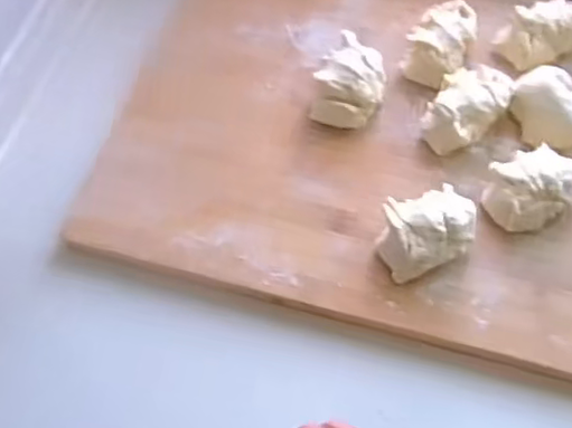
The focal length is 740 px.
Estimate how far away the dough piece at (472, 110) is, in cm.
64.9
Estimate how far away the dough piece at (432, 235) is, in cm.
59.1
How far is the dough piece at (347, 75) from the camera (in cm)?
65.9
